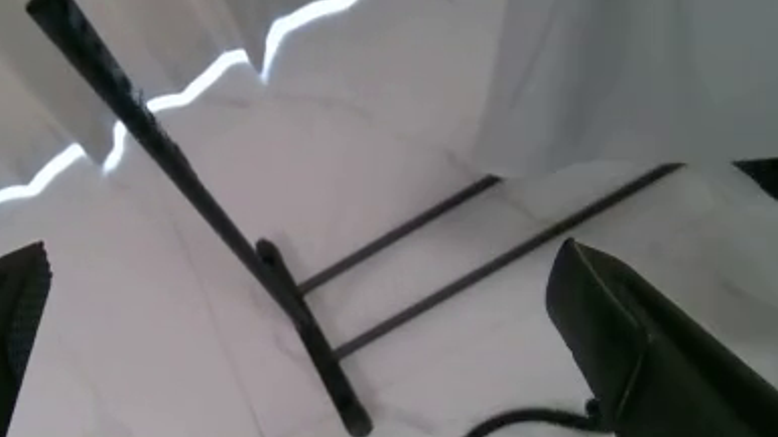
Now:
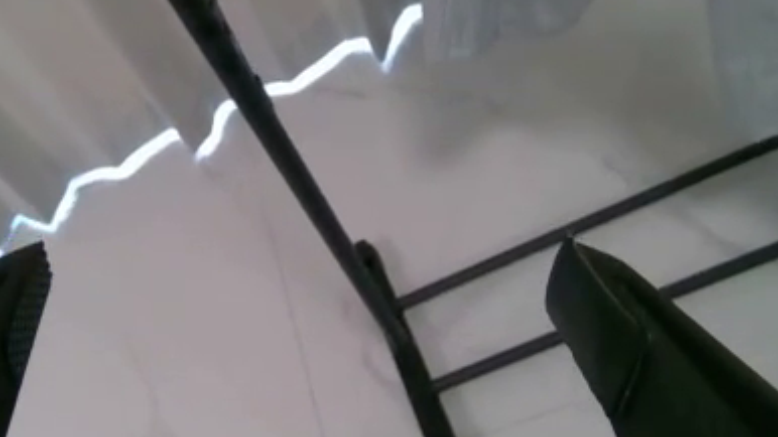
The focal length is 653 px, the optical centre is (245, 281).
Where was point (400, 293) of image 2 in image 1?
[299, 281]
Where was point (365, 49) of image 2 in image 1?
[243, 60]
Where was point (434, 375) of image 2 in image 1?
[334, 346]
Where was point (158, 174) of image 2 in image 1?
[67, 188]
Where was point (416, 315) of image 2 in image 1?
[314, 298]
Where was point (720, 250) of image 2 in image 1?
[536, 226]
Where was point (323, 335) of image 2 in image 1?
[239, 323]
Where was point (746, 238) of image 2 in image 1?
[553, 214]
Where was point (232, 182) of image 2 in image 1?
[139, 191]
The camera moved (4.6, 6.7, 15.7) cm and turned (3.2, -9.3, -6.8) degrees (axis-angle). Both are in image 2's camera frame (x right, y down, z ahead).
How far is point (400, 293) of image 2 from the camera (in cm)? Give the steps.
In image 1: (299, 281)
Lens distortion: small
With the camera's turn undone = (299, 281) rotated by (-3.2, 9.3, 6.8) degrees = (406, 331)
Shift in y = 331 - 293 = 38 px
Pixels from centre = 331 - 281 = 50 px
Depth = (focal length * move down - pixels from centre * move ahead) / shift = (653 * 6.7 - 50 * 15.7) / 38 = (4375.1 - 785) / 38 = 3590.1 / 38 = 94.5 cm
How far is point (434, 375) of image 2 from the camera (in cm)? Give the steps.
In image 1: (334, 346)
Lens distortion: small
With the camera's turn undone = (334, 346) rotated by (-3.2, 9.3, 6.8) degrees = (435, 403)
Shift in y = 403 - 375 = 28 px
Pixels from centre = 403 - 281 = 122 px
Depth = (focal length * move down - pixels from centre * move ahead) / shift = (653 * 6.7 - 122 * 15.7) / 28 = (4375.1 - 1915.4) / 28 = 2459.7 / 28 = 87.8 cm
